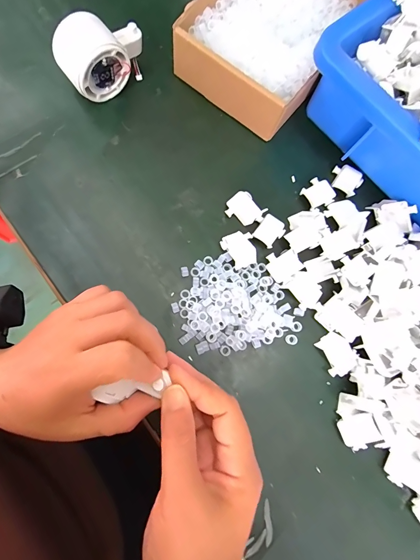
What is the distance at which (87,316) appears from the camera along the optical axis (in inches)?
7.82

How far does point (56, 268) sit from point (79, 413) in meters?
0.13

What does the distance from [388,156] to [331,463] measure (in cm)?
27.3

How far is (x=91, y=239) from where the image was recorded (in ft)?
0.91

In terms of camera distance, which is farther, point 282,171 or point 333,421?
point 282,171

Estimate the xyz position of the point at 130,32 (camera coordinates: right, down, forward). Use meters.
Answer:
(-0.078, -0.243, 0.284)

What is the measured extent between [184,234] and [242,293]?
7.7 centimetres

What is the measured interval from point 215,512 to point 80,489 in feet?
0.61

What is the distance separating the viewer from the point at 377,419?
0.28 meters

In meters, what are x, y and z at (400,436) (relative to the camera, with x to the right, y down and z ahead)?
(0.151, 0.124, 0.276)

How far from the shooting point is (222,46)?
294 mm

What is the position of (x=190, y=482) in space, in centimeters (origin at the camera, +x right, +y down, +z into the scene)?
(-1.2, 11.6, 18.6)

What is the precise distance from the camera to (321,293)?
29.6 cm

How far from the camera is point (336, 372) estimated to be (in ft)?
0.94

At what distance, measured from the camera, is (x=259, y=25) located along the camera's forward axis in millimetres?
305

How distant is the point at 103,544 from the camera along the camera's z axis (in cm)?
28.1

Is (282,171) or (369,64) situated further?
(282,171)

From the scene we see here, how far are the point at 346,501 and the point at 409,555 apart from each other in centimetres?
6.1

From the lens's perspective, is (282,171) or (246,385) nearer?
(246,385)

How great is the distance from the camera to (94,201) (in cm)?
28.5

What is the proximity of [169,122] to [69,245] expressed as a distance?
0.16 m
